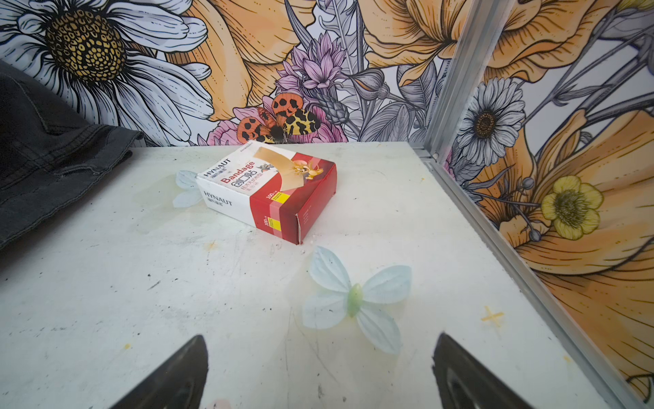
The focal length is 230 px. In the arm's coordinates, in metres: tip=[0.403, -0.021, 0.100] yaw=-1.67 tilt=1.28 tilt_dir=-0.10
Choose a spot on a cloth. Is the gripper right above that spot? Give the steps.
Cloth: at (60, 152)
Going straight down, the gripper lands at: (315, 399)
Error right in the image: about -0.338 m
Error up in the image: about 0.241 m
Image right, in the arm's axes = (cos(yaw), sin(yaw)) = (cos(-1.67), sin(-1.67)) = (-0.099, -0.995)
Image up, in the arm's axes = (-sin(yaw), cos(yaw)) = (0.995, -0.099)
Move = error right * image right + error up * image up = -0.338 * (-0.099, -0.995) + 0.241 * (0.995, -0.099) = (0.273, 0.312) m
Goal = tip + move = (0.403, -0.021) + (0.273, 0.312) = (0.676, 0.291) m
Length of the move = sqrt(0.273^2 + 0.312^2) = 0.415 m
Lined up (within 0.02 m)? 0.415 >= 0.02, so no
